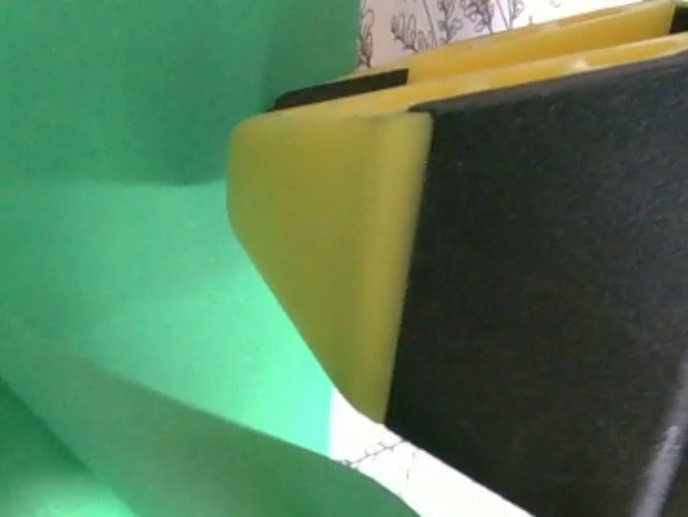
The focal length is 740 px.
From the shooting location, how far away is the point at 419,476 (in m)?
0.184

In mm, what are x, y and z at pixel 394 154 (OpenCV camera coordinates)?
(5, -10, 73)

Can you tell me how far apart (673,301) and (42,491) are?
8.0 centimetres

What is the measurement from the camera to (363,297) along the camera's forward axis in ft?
0.259

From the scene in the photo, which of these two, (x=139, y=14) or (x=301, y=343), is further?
(x=301, y=343)

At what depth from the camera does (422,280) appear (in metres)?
0.076

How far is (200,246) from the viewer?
0.111 metres

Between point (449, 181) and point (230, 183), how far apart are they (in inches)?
1.47

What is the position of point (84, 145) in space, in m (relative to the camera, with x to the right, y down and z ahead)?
(-0.031, -0.013, 0.094)

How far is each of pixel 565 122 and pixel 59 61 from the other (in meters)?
0.057

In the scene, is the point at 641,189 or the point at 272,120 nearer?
the point at 641,189

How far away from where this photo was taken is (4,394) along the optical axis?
9.1 centimetres

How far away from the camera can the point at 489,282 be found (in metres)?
0.074

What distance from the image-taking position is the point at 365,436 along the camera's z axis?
0.160 meters

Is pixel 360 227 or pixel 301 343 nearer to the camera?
pixel 360 227

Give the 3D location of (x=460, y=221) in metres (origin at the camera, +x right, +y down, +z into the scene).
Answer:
(0.012, -0.004, 0.073)

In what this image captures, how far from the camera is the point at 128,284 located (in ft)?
0.336

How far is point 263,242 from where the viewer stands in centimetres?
9.5

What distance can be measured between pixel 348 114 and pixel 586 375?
0.121 feet

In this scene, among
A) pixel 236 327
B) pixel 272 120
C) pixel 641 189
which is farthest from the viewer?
pixel 236 327

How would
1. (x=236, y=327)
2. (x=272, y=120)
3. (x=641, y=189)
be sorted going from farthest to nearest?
1. (x=236, y=327)
2. (x=272, y=120)
3. (x=641, y=189)

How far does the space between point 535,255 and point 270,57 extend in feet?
0.197

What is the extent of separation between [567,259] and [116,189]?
0.058m
